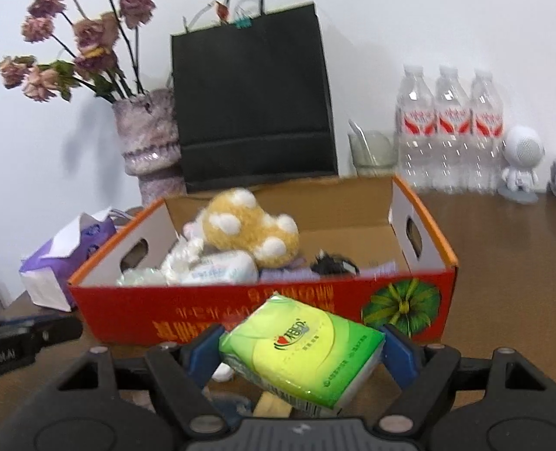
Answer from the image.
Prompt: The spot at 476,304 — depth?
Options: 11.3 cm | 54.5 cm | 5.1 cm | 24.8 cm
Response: 24.8 cm

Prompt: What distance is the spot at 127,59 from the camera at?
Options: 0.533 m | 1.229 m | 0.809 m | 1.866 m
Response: 0.533 m

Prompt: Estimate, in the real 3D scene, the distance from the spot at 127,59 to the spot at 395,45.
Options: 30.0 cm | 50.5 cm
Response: 50.5 cm

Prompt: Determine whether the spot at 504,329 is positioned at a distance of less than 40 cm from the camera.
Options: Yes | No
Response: Yes

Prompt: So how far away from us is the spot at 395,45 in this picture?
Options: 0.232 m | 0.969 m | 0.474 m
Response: 0.474 m

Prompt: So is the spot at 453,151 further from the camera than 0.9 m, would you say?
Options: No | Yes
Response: No

